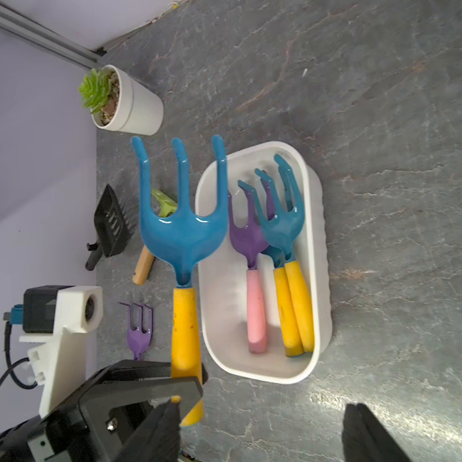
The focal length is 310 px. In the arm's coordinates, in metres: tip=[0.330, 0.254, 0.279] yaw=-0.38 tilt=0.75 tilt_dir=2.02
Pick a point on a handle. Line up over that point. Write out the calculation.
Handle: at (284, 301)
Where the gripper would land: (406, 308)
Gap right in the image ~ -0.132 m
Gap up in the image ~ -0.002 m
Image right, in the arm's axes = (cos(yaw), sin(yaw)) = (cos(-0.38), sin(-0.38)) = (0.929, -0.371)
Image up, in the arm's axes = (-sin(yaw), cos(yaw)) = (0.371, 0.929)
Move = gap right * image right + gap up * image up = -0.132 * (0.929, -0.371) + (-0.002) * (0.371, 0.929) = (-0.123, 0.047) m
New position = tip + move = (0.330, 0.254) + (-0.123, 0.047) = (0.207, 0.301) m
Distance to move = sqrt((-0.123)**2 + 0.047**2) = 0.132 m
Lined up before moving (within 0.02 m)? 0.132 >= 0.02, so no
